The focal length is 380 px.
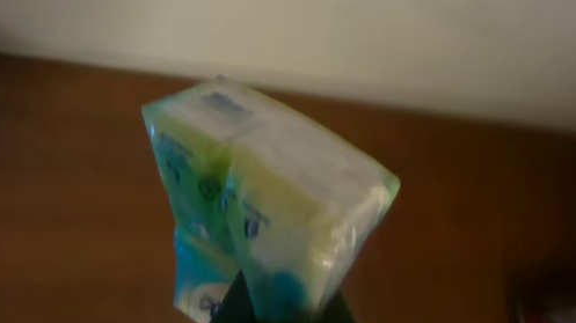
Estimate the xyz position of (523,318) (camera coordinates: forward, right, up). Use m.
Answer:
(0.363, 0.224, -0.150)

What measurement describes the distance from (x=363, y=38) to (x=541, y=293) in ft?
1.038

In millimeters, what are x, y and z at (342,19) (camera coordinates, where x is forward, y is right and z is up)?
(259, 38, 99)

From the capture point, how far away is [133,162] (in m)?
0.265

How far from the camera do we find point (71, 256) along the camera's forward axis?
9.37 inches

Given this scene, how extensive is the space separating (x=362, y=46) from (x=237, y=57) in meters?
0.099

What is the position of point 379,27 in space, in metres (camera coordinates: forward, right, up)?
(0.271, 0.066, 0.098)

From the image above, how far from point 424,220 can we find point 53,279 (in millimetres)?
297

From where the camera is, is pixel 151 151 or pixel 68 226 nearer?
pixel 68 226

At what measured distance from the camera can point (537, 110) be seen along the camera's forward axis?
0.412 meters

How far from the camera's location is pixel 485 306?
35.3 cm

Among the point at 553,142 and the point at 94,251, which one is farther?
the point at 553,142

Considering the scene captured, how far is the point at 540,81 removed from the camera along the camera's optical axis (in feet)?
1.223

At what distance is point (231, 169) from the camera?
0.075 m

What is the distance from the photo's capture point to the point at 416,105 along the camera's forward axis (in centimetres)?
37.6

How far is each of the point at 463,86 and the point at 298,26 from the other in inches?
7.53

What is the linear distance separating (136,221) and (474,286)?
0.304 metres

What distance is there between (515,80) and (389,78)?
0.437ft

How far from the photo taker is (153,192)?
0.870 feet

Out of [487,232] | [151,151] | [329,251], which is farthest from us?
[487,232]

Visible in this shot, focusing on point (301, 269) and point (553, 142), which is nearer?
point (301, 269)

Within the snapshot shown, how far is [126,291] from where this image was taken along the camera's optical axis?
24.6 cm

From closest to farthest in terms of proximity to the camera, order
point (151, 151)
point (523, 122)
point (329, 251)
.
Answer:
1. point (329, 251)
2. point (151, 151)
3. point (523, 122)
